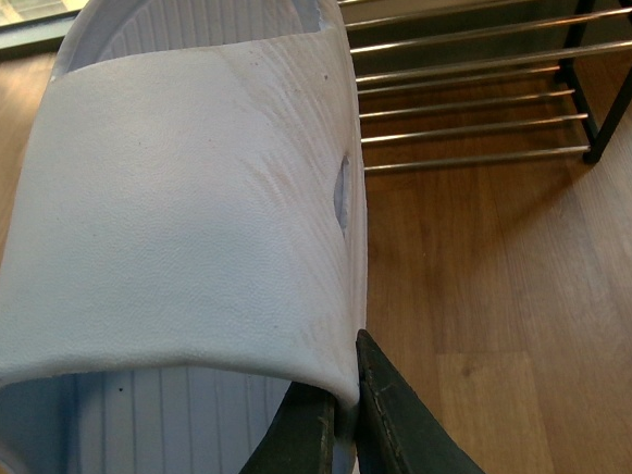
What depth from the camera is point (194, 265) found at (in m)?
0.072

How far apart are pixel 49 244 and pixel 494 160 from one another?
64.2cm

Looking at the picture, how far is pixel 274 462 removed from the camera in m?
0.060

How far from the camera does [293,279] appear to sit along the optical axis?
76 mm

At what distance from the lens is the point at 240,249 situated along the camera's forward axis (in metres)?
0.075

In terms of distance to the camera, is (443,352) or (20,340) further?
(443,352)

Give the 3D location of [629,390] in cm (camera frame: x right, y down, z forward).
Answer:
(32.5, 16.0, 44.8)

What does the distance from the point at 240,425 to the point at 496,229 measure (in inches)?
20.76

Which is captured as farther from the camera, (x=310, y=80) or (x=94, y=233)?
(x=310, y=80)

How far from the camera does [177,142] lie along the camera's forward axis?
0.084 m

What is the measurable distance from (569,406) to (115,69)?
1.699ft

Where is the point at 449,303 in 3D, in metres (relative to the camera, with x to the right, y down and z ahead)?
(0.164, 0.083, 0.534)

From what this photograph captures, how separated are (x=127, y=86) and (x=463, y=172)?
0.602 meters

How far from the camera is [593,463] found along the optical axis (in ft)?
1.378

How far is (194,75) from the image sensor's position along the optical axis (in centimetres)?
9.2

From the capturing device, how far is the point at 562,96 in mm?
685

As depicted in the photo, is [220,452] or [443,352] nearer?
[220,452]
